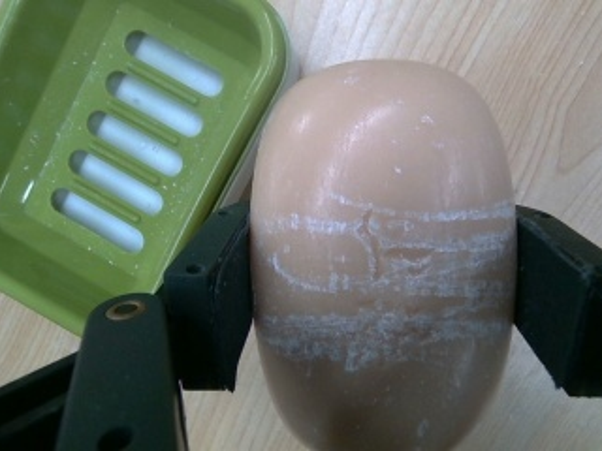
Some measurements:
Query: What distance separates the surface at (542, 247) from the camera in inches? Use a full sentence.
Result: Along the camera's viewing axis, the surface at (542, 247) is 2.7 inches out.
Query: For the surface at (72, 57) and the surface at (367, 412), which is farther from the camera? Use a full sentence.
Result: Of the surface at (72, 57) and the surface at (367, 412), the one with the larger depth is the surface at (72, 57).
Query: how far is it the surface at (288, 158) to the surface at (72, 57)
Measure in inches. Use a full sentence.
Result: The direct distance between the surface at (288, 158) and the surface at (72, 57) works out to 5.1 inches.
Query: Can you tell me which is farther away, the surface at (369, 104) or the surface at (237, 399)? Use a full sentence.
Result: Between the surface at (237, 399) and the surface at (369, 104), the one that lies farther from the camera is the surface at (237, 399).
